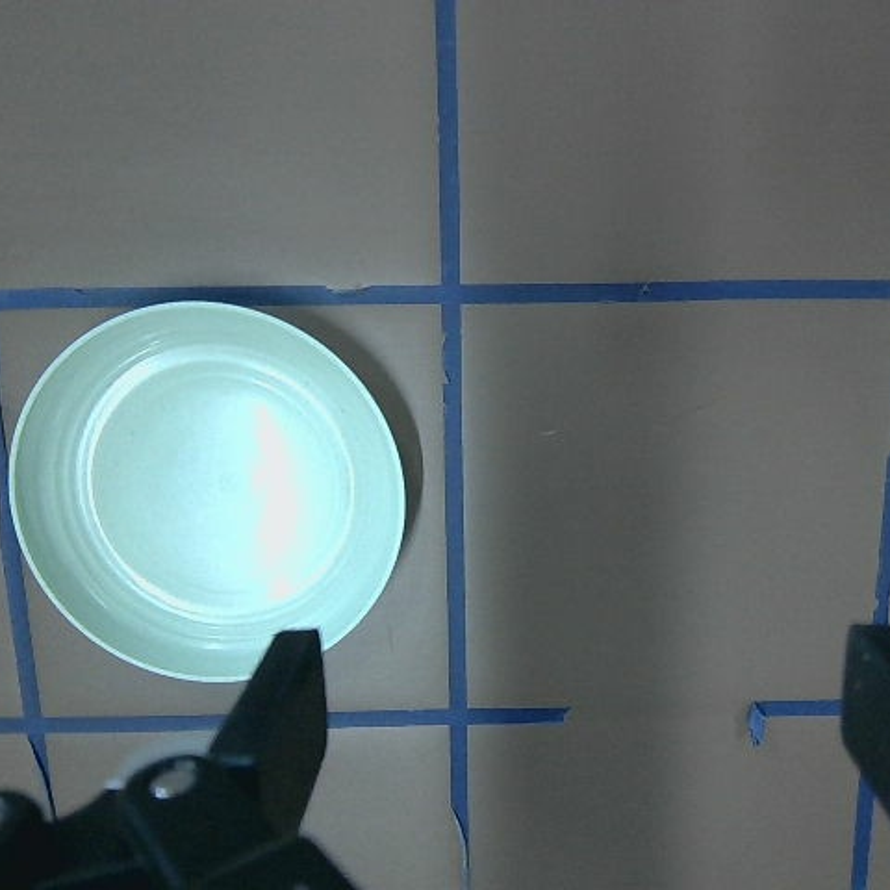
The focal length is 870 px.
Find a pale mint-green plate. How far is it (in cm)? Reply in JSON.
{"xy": [210, 492], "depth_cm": 46.1}
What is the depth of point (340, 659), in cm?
48.7
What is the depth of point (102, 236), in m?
0.438
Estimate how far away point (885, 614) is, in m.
0.492
